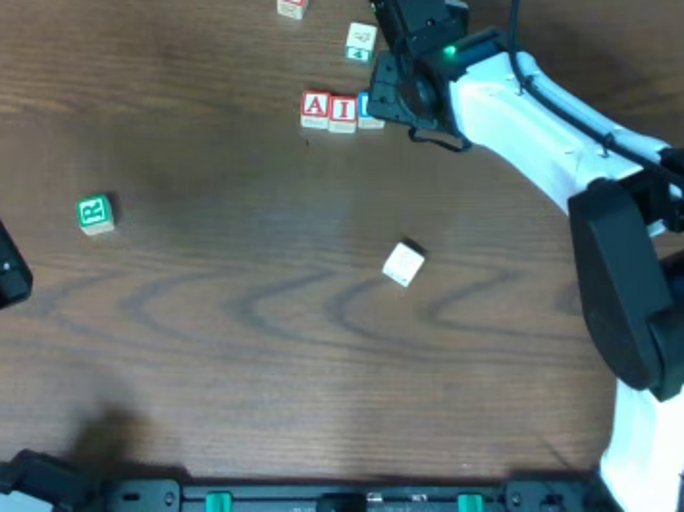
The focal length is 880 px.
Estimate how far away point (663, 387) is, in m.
0.51
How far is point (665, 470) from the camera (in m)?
0.61
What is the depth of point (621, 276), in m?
0.48
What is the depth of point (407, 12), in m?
0.72
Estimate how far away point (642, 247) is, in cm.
48.6
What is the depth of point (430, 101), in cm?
67.4
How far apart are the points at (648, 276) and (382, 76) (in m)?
0.41
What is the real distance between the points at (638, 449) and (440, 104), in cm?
28.5
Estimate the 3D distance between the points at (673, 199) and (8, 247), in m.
0.38
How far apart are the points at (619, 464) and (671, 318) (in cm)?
21.1
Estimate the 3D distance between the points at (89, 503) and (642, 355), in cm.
44.8
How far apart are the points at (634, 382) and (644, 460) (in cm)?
13.0
